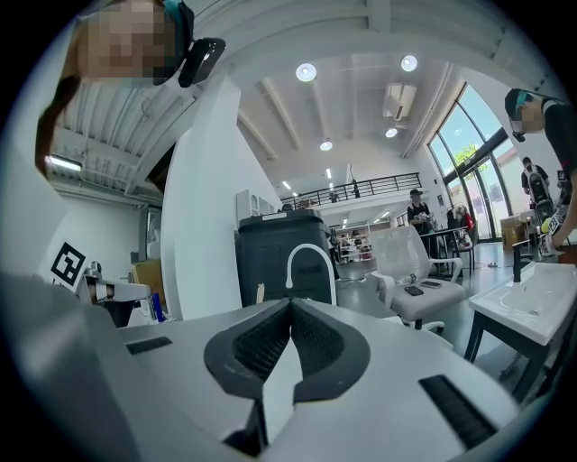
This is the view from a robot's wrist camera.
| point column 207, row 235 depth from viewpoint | 0.56 meters |
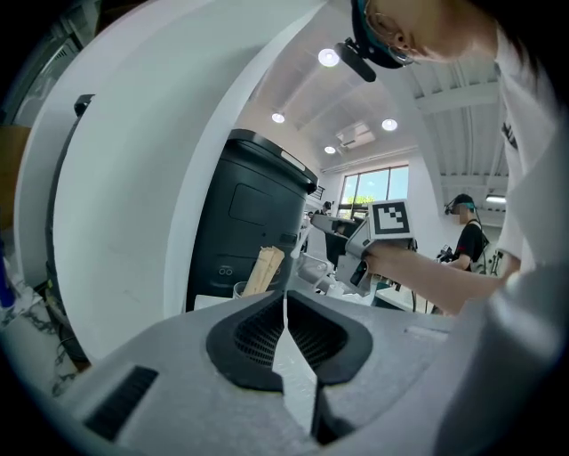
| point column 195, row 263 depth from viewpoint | 0.39 meters |
